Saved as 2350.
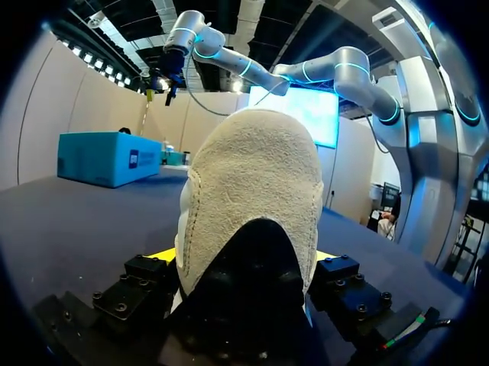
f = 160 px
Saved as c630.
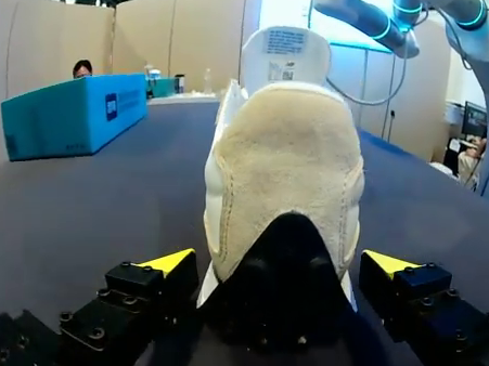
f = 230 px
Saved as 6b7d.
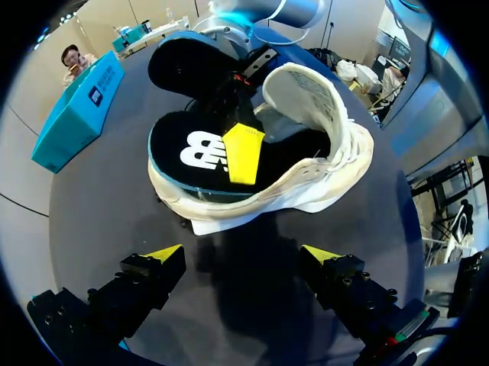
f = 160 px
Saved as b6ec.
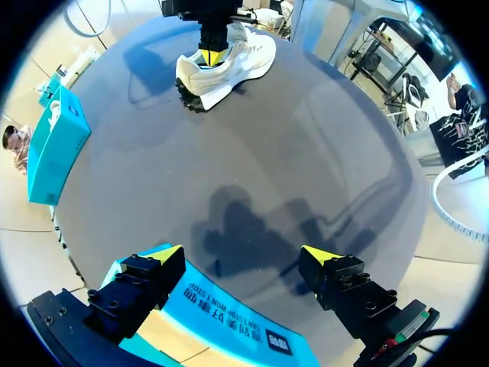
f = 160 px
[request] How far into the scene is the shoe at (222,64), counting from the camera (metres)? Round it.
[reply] Close to 0.22 m.
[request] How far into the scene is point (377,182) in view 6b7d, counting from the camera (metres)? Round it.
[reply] Its depth is about 0.21 m.
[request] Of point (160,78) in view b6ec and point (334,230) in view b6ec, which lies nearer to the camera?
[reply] That's point (334,230) in view b6ec.
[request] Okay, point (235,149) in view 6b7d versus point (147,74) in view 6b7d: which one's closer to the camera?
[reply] I'd say point (235,149) in view 6b7d.
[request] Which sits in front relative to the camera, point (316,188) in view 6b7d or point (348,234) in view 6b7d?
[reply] Point (316,188) in view 6b7d is closer.
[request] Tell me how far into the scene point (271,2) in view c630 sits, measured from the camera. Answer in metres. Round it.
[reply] Roughly 1.39 m.
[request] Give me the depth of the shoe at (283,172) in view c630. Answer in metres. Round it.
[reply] Around 0.08 m.
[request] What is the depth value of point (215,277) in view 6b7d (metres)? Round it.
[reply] I'd say 0.18 m.
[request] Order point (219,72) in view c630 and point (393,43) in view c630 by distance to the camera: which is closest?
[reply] point (393,43) in view c630
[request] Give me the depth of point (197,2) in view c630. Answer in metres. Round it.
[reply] Somewhere near 1.80 m.
